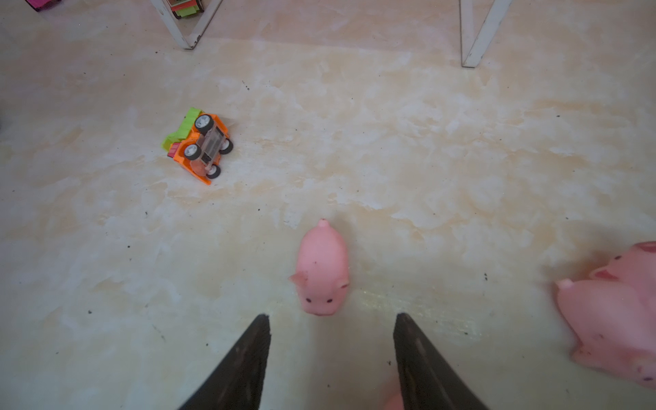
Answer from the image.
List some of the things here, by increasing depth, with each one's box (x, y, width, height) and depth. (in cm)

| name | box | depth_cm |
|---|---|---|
| pink pig toy | [289, 219, 60, 97] | 12.6 |
| orange toy truck | [168, 113, 66, 72] | 16.8 |
| white metal frame | [460, 0, 52, 68] | 19.4 |
| white metal frame | [151, 0, 72, 50] | 24.1 |

